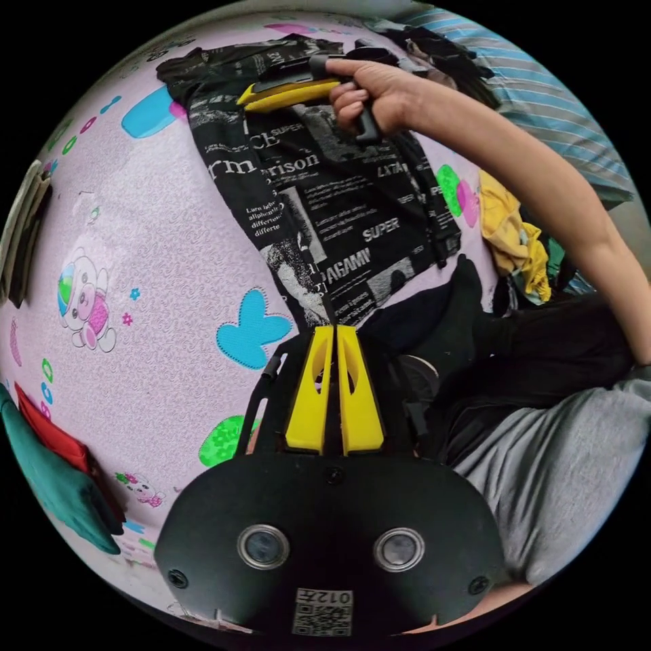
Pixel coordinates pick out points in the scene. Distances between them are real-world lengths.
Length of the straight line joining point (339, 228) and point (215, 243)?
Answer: About 0.178 m.
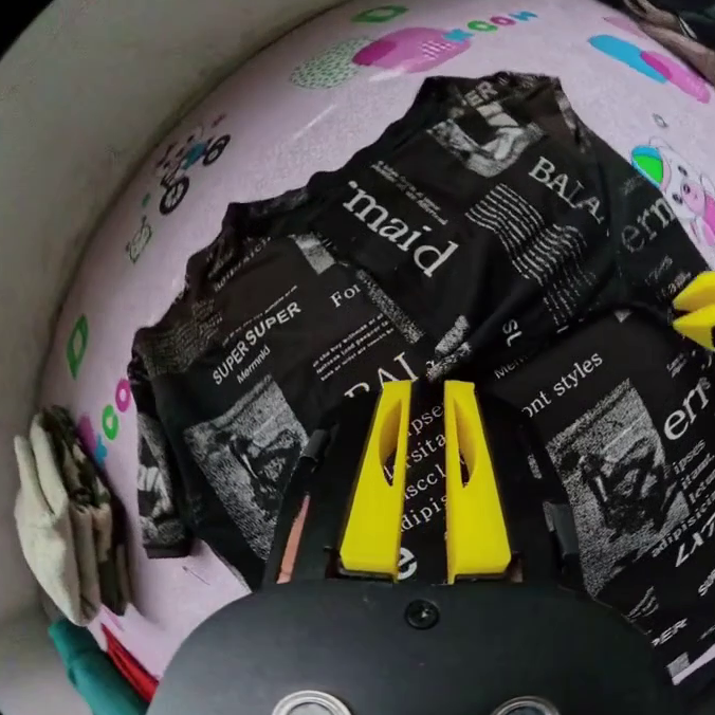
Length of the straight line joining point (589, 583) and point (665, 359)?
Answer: About 0.193 m.
